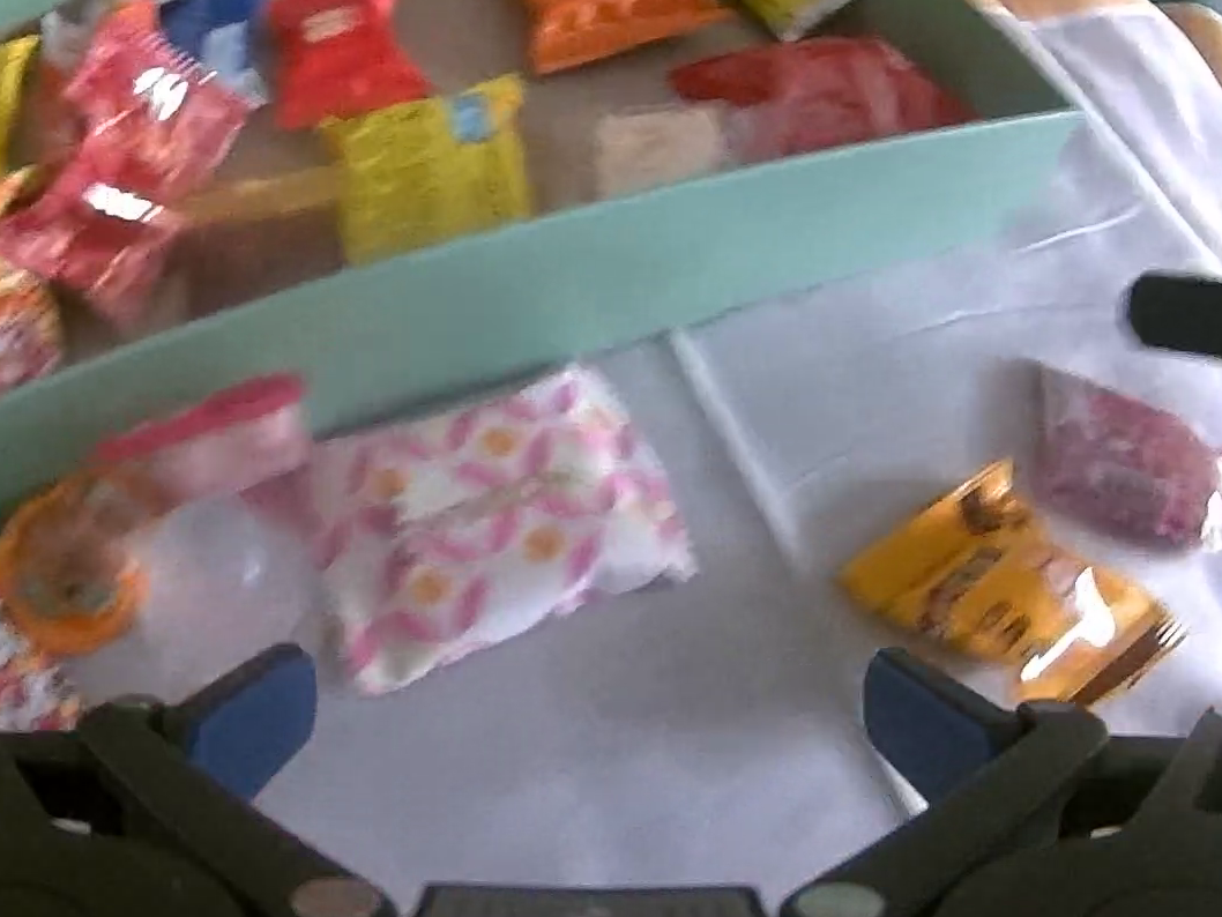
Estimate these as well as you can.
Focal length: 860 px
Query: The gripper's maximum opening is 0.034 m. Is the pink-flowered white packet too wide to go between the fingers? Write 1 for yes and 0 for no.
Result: 1
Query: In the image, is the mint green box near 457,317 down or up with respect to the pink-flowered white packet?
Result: Up.
